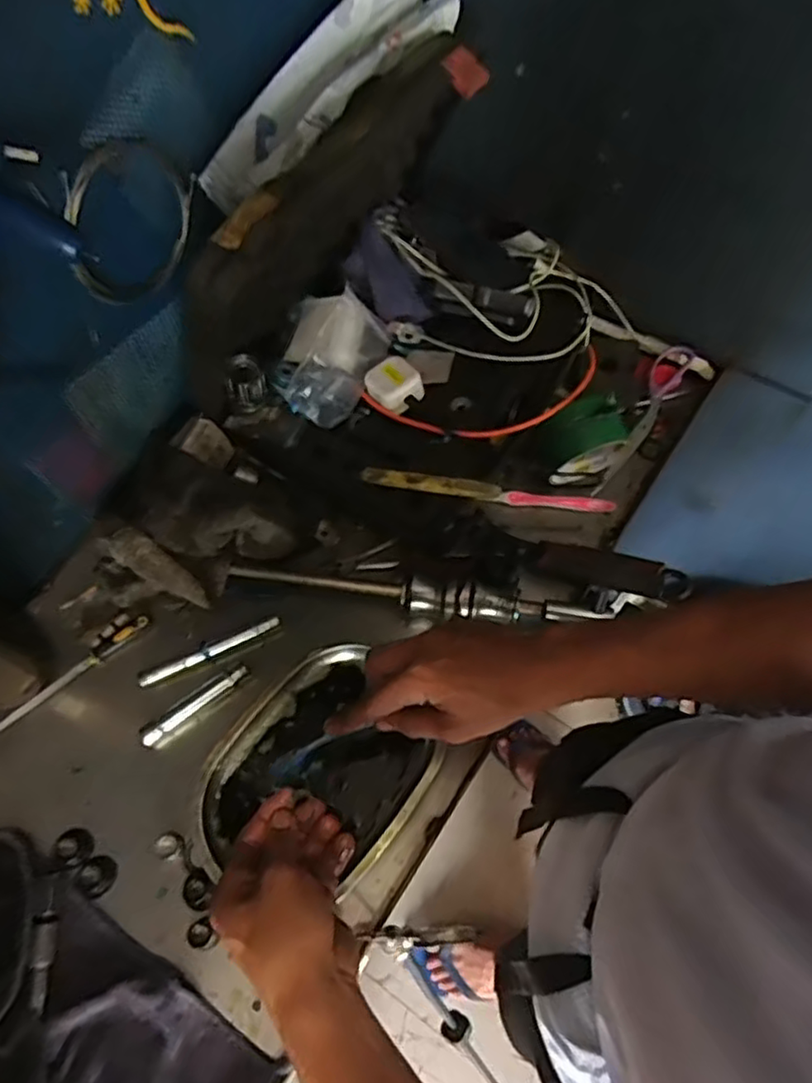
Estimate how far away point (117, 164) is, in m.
0.487
